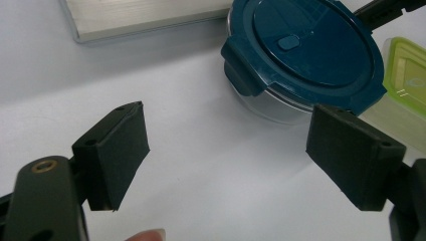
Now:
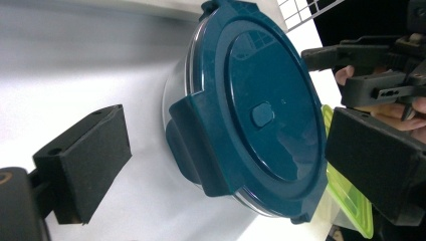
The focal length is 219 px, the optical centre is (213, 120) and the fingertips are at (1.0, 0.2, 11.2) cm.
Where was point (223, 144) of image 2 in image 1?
[253, 58]
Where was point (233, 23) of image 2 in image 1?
out of view
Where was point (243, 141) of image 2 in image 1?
[271, 58]
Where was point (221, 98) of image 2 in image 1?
[250, 37]
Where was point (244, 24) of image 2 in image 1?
out of view
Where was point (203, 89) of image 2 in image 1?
[236, 33]
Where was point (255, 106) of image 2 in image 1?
[281, 38]
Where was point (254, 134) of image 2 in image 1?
[282, 54]
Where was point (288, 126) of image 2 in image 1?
[322, 49]
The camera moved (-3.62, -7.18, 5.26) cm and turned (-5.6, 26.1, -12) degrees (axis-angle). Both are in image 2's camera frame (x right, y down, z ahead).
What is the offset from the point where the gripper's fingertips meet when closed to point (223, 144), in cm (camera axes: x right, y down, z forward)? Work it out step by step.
Same point in image 1: (253, 58)
Lens distortion: small
Corrected for the turn = (253, 58) rotated by (5.6, -26.1, 12) degrees = (167, 33)
Disparity in y = 33 − 144 = -111 px
Pixels from centre = 33 − 120 = -87 px
Depth = (focal length × move down − pixels from centre × move ahead) / disparity = (219 × (-7.18) − (-87) × 5.26) / (-111) = (-1572.42 − (-457.62)) / (-111) = -1114.8 / (-111) = 10.0 cm
Right of the camera = (x − centre x) × depth / focal length = (223 − 213) × 10.0 / 219 = 0.5 cm
Down from the camera = (y − centre y) × depth / focal length = (144 − 120) × 10.0 / 219 = 1.1 cm
From the fingertips = (right, down, depth) − fingertips = (0.5, 1.1, 10.0) − (1.0, 0.2, 11.2) = (-0.5, 0.9, -1.2) cm
Would closing now pinch that exact spot? yes
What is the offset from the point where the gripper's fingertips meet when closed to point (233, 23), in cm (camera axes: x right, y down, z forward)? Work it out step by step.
Same point in image 1: out of view, so can't triangulate
Estimated depth ≈ 13.8 cm
Right of the camera = (x − centre x) × depth / focal length = (233 − 213) × 13.8 / 219 = 1.3 cm
Down from the camera = (y − centre y) × depth / focal length = (23 − 120) × 13.8 / 219 = -6.1 cm
From the fingertips = (right, down, depth) − fingertips = (1.3, -6.1, 13.8) − (1.0, 0.2, 11.2) = (0.3, -6.3, 2.6) cm
Would closing now pinch that exact spot? no
